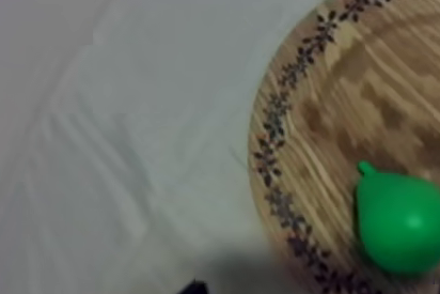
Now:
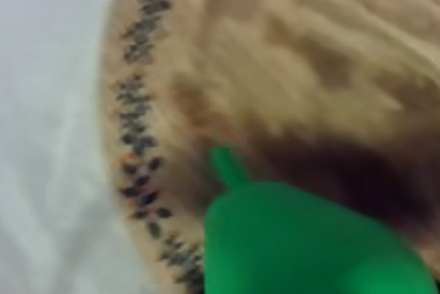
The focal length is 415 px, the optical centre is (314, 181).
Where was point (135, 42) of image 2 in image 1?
[287, 75]
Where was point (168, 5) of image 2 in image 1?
[312, 61]
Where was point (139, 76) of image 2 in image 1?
[284, 94]
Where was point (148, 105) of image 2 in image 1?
[285, 111]
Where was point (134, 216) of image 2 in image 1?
[256, 169]
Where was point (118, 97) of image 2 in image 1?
[269, 102]
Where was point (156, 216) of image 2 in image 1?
[271, 173]
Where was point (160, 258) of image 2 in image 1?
[265, 198]
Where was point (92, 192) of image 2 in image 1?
[227, 153]
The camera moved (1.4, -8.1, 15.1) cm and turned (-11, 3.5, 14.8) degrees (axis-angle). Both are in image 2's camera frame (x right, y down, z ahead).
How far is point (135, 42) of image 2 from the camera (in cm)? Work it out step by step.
Same point in image 1: (287, 75)
Lens distortion: too large to triangulate
Estimated depth: about 19.4 cm
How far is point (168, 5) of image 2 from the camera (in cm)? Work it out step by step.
Same point in image 1: (312, 61)
Lens distortion: too large to triangulate
Estimated depth: about 18.9 cm
